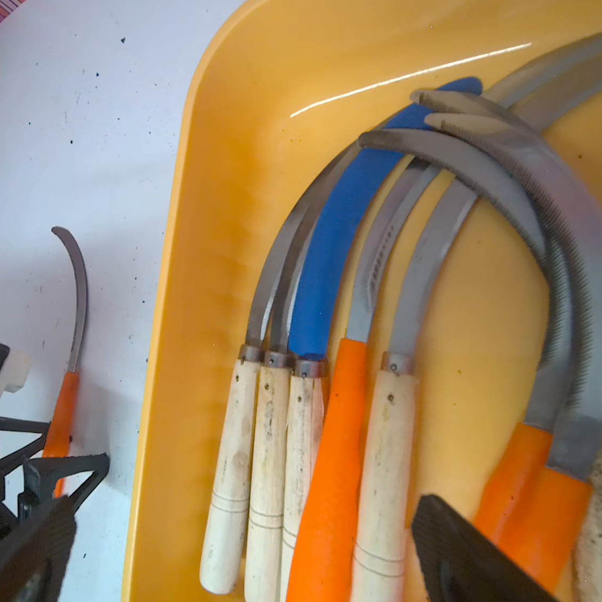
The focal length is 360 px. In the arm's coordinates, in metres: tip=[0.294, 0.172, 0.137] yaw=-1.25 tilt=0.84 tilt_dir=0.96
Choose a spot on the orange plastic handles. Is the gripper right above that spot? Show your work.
Orange plastic handles: at (329, 491)
Going straight down, the gripper lands at: (364, 455)
Gap right in the picture: about -0.017 m
Gap up in the picture: about -0.017 m
Picture right, in the arm's axes = (cos(yaw), sin(yaw)) = (cos(-1.25), sin(-1.25)) = (0.315, -0.949)
Picture up, in the arm's axes = (-sin(yaw), cos(yaw)) = (0.949, 0.315)
Move = gap right * picture right + gap up * picture up = -0.017 * (0.315, -0.949) + (-0.017) * (0.949, 0.315) = (-0.021, 0.011) m
Target = tip + move = (0.294, 0.172) + (-0.021, 0.011) = (0.273, 0.183) m
Distance to move = sqrt((-0.021)^2 + 0.011^2) = 0.024 m
Lined up (within 0.02 m)? 0.024 >= 0.02, so no
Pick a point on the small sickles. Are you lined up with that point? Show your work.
Small sickles: at (383, 437)
Going straight down, the gripper lands at: (364, 455)
Gap right in the picture: about 0.010 m
Gap up in the picture: about 0.009 m
Picture right, in the arm's axes = (cos(yaw), sin(yaw)) = (cos(-1.25), sin(-1.25)) = (0.315, -0.949)
Picture up, in the arm's axes = (-sin(yaw), cos(yaw)) = (0.949, 0.315)
Move = gap right * picture right + gap up * picture up = 0.010 * (0.315, -0.949) + 0.009 * (0.949, 0.315) = (0.012, -0.007) m
Target = tip + move = (0.294, 0.172) + (0.012, -0.007) = (0.306, 0.165) m
Distance to move = sqrt(0.012^2 + (-0.007)^2) = 0.014 m
Lined up (within 0.02 m)? 0.014 < 0.02, so yes
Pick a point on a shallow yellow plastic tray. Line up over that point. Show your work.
Shallow yellow plastic tray: at (212, 224)
Going straight down, the gripper lands at: (364, 455)
Gap right in the picture: about -0.081 m
Gap up in the picture: about 0.123 m
Picture right, in the arm's axes = (cos(yaw), sin(yaw)) = (cos(-1.25), sin(-1.25)) = (0.315, -0.949)
Picture up, in the arm's axes = (-sin(yaw), cos(yaw)) = (0.949, 0.315)
Move = gap right * picture right + gap up * picture up = -0.081 * (0.315, -0.949) + 0.123 * (0.949, 0.315) = (0.091, 0.116) m
Target = tip + move = (0.294, 0.172) + (0.091, 0.116) = (0.385, 0.288) m
Distance to move = sqrt(0.091^2 + 0.116^2) = 0.147 m
Lined up before moving (within 0.02 m)? 0.147 >= 0.02, so no
